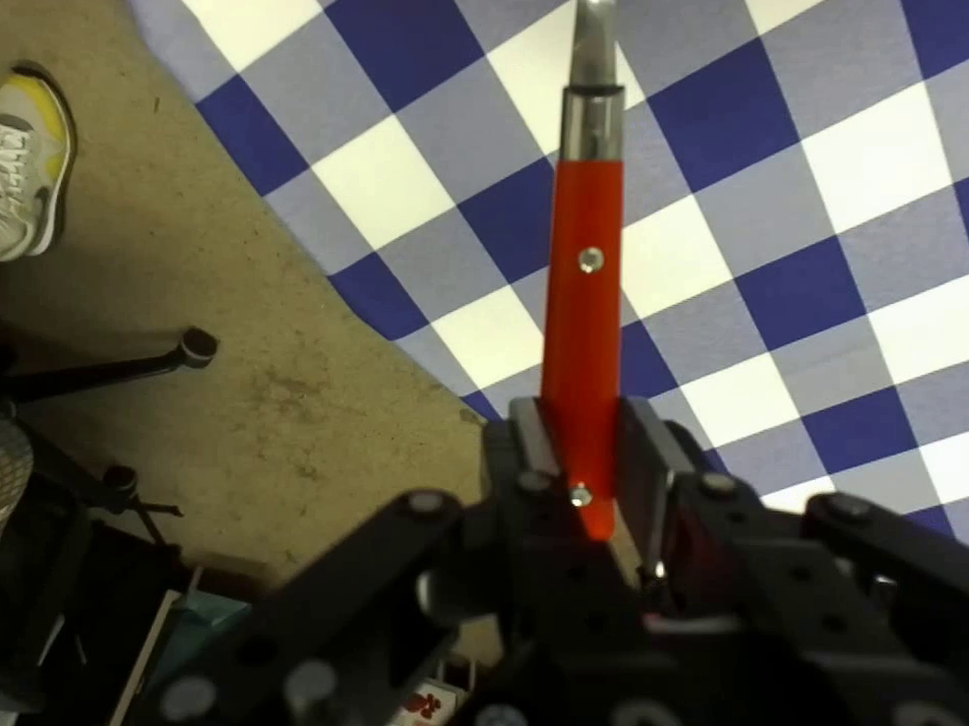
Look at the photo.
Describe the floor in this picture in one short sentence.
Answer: The floor is a plain brownish surface with some darker stains.
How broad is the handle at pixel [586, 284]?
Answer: 1.5 cm
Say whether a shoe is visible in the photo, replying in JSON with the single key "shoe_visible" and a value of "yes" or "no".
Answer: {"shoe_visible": "yes"}
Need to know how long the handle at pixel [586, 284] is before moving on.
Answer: 6.8 cm
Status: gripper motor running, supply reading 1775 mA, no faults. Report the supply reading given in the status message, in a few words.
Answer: 1775 mA
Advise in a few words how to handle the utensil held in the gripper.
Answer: Keep a firm grip on its handle.
